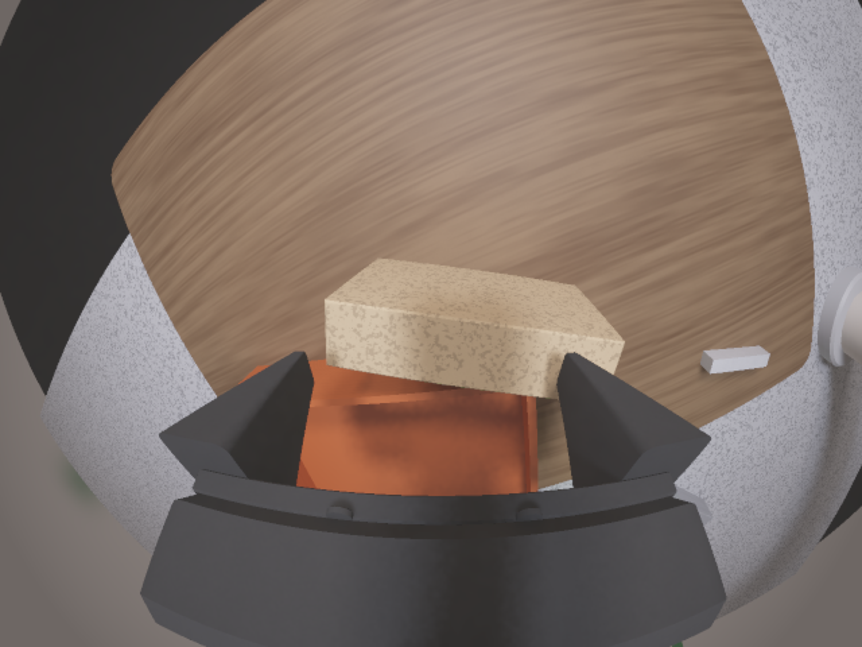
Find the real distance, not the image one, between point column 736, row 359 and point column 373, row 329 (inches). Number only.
9
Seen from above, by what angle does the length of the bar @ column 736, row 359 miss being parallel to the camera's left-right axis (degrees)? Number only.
5
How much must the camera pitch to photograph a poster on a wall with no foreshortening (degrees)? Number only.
66
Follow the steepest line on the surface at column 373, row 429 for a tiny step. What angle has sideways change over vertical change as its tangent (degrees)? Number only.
90
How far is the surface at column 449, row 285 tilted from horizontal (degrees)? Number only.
90
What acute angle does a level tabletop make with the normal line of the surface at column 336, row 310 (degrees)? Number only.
88
